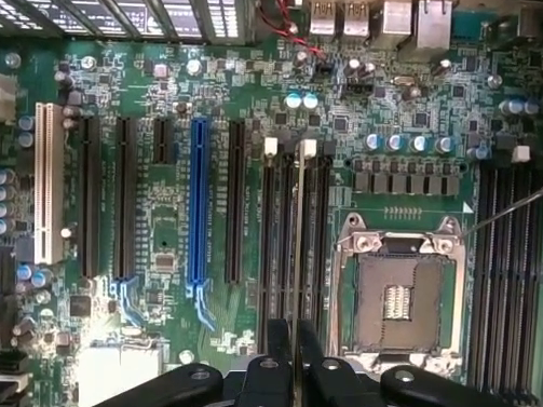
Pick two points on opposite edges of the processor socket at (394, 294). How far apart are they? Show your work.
True span ≈ 7.7 cm
Edges: (330, 292), (462, 297)
Span in pixels = √((462 - 330)² + (297 - 292)²) = 132 px
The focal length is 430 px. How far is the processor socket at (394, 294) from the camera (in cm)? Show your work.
Distance = focal length × true span / span in pixels = 430 × 7.7 / 132 = 25.1 cm
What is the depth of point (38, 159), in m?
0.221
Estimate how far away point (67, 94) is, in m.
0.234
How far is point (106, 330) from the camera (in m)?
0.243
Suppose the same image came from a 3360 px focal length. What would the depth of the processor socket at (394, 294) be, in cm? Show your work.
Distance = focal length × true span / span in pixels = 3360 × 7.7 / 132 = 196.0 cm
